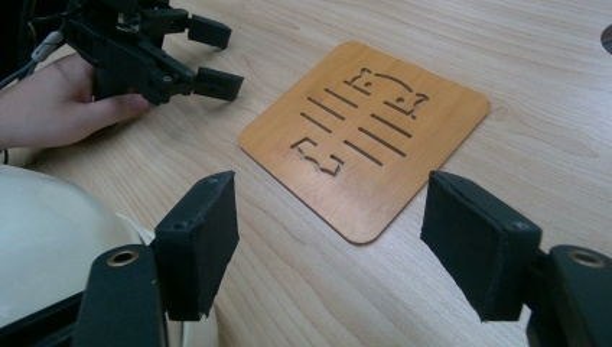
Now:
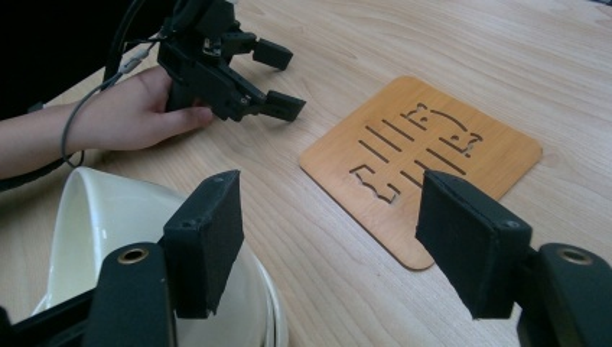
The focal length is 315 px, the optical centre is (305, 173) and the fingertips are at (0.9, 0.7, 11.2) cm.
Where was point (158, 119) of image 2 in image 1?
[82, 109]
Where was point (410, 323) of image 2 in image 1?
[356, 302]
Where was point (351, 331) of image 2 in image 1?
[293, 318]
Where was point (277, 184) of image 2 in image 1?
[217, 168]
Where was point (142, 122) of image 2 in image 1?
[63, 114]
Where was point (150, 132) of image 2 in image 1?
[75, 124]
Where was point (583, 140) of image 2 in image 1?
[532, 90]
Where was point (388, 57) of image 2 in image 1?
[332, 24]
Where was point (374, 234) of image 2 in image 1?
[317, 210]
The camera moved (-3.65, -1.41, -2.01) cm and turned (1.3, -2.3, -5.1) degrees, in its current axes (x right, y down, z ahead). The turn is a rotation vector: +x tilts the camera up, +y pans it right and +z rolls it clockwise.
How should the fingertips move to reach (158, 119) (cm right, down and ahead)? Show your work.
Same point in image 1: (82, 109)
Lens distortion: small
Corrected for the turn = (82, 109) rotated by (-1.3, 2.3, 5.1) degrees = (107, 100)
Disparity in x = 107 - 158 = -51 px
Pixels from centre = 107 - 305 = -198 px
Depth = (focal length * move right - pixels from centre * move ahead) / disparity = (315 * (-3.65) - (-198) * (-2.01)) / (-51) = (-1149.75 - 397.98) / (-51) = -1547.73 / (-51) = 30.3 cm
Right of the camera = (x - centre x) * depth / focal length = (158 - 305) * 30.3 / 315 = -14.1 cm
Down from the camera = (y - centre y) * depth / focal length = (119 - 173) * 30.3 / 315 = -5.2 cm
Offset = (right, down, depth) - fingertips = (-14.1, -5.2, 30.3) - (0.9, 0.7, 11.2) = (-15.0, -5.9, 19.1) cm
If I closed now, would that point be between the fingertips? no
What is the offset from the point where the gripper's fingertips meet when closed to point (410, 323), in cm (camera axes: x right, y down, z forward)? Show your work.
Same point in image 1: (356, 302)
Lens distortion: small
Corrected for the turn = (356, 302) rotated by (-1.3, 2.3, 5.1) degrees = (357, 316)
Disparity in x = 357 - 410 = -53 px
Pixels from centre = 357 - 305 = 52 px
Depth = (focal length * move right - pixels from centre * move ahead) / disparity = (315 * (-3.65) - 52 * (-2.01)) / (-53) = (-1149.75 - (-104.52)) / (-53) = -1045.23 / (-53) = 19.7 cm
Right of the camera = (x - centre x) * depth / focal length = (410 - 305) * 19.7 / 315 = 6.6 cm
Down from the camera = (y - centre y) * depth / focal length = (323 - 173) * 19.7 / 315 = 9.4 cm
Offset = (right, down, depth) - fingertips = (6.6, 9.4, 19.7) - (0.9, 0.7, 11.2) = (5.7, 8.7, 8.5) cm
If I closed now, would that point be between the fingertips? no
